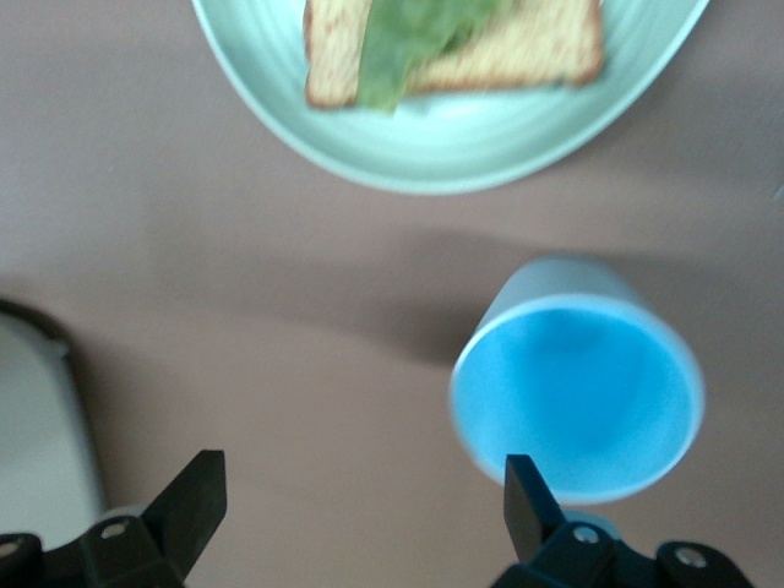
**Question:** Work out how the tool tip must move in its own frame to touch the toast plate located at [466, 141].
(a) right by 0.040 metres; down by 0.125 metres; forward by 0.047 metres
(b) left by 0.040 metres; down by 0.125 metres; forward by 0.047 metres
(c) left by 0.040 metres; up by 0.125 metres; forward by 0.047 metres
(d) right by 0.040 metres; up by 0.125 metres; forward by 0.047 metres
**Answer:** d

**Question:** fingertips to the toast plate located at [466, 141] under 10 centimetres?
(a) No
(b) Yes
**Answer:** a

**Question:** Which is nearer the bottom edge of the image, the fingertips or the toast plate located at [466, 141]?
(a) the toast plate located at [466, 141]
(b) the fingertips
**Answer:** b

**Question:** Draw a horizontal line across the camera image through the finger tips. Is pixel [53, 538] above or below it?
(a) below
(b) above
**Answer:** a

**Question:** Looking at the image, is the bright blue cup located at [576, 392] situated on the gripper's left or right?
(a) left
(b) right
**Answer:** b

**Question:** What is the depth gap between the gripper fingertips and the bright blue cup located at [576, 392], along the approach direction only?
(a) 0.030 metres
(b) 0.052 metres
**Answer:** b

